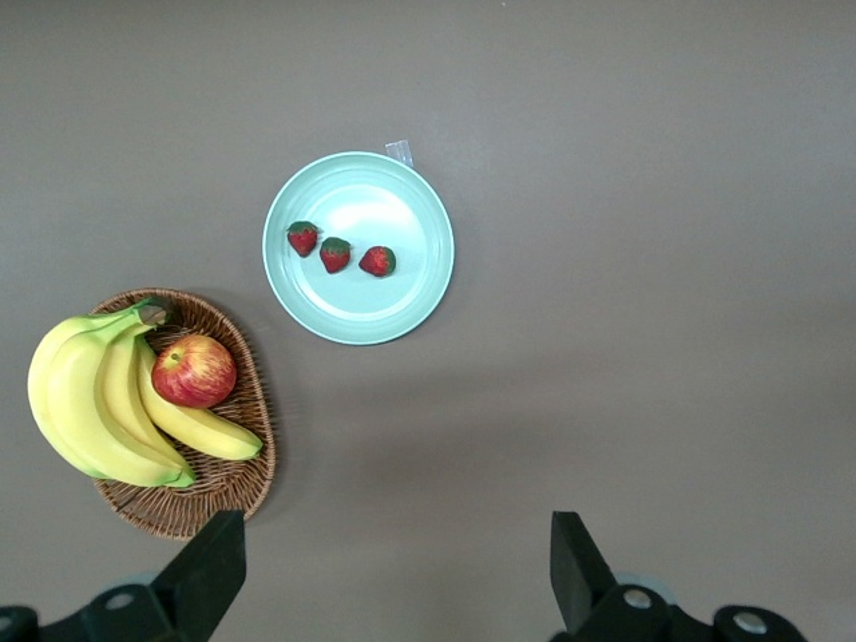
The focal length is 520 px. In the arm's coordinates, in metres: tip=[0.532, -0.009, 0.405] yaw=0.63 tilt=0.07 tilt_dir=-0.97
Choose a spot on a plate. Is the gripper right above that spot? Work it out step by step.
Plate: pixel (401, 314)
Spot straight below the gripper: (423, 325)
Error right in the image ~ -0.024 m
Error up in the image ~ 0.013 m
Image right, in the arm's axes = (cos(yaw), sin(yaw)) = (cos(0.63), sin(0.63)) = (0.808, 0.589)
Image up, in the arm's axes = (-sin(yaw), cos(yaw)) = (-0.589, 0.808)
Move = error right * image right + error up * image up = -0.024 * (0.808, 0.589) + 0.013 * (-0.589, 0.808) = (-0.027, -0.004) m
Goal = tip + move = (0.532, -0.009) + (-0.027, -0.004) = (0.505, -0.013) m
Distance to move = sqrt((-0.027)**2 + (-0.004)**2) = 0.027 m
Lined up (within 0.02 m)? 0.027 >= 0.02, so no
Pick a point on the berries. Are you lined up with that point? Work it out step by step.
Berries: pixel (336, 252)
Spot straight below the gripper: (423, 325)
Error right in the image ~ -0.087 m
Error up in the image ~ 0.082 m
Image right, in the arm's axes = (cos(yaw), sin(yaw)) = (cos(0.63), sin(0.63)) = (0.808, 0.589)
Image up, in the arm's axes = (-sin(yaw), cos(yaw)) = (-0.589, 0.808)
Move = error right * image right + error up * image up = -0.087 * (0.808, 0.589) + 0.082 * (-0.589, 0.808) = (-0.119, 0.015) m
Goal = tip + move = (0.532, -0.009) + (-0.119, 0.015) = (0.413, 0.006) m
Distance to move = sqrt((-0.119)**2 + 0.015**2) = 0.120 m
Lined up (within 0.02 m)? 0.120 >= 0.02, so no
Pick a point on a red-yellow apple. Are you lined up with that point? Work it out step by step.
Red-yellow apple: pixel (193, 372)
Spot straight below the gripper: (423, 325)
Error right in the image ~ -0.226 m
Error up in the image ~ -0.031 m
Image right, in the arm's axes = (cos(yaw), sin(yaw)) = (cos(0.63), sin(0.63)) = (0.808, 0.589)
Image up, in the arm's axes = (-sin(yaw), cos(yaw)) = (-0.589, 0.808)
Move = error right * image right + error up * image up = -0.226 * (0.808, 0.589) + (-0.031) * (-0.589, 0.808) = (-0.164, -0.158) m
Goal = tip + move = (0.532, -0.009) + (-0.164, -0.158) = (0.368, -0.167) m
Distance to move = sqrt((-0.164)**2 + (-0.158)**2) = 0.228 m
Lined up (within 0.02 m)? 0.228 >= 0.02, so no
